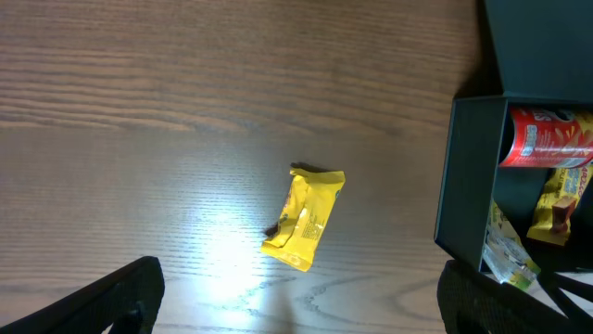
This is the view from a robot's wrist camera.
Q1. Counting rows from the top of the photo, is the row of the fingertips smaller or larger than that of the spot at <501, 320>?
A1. The row number is smaller for the fingertips.

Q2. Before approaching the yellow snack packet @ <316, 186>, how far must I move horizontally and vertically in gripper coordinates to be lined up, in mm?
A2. Move 19 mm right and 92 mm down.

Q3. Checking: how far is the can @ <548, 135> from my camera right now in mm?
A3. Looks like 298 mm.

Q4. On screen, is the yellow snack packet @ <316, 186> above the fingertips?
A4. Yes.

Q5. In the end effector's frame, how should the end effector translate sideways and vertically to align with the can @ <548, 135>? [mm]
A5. It's 250 mm right and 30 mm down in the gripper's frame.

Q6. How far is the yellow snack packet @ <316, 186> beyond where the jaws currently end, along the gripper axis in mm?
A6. Roughly 217 mm.

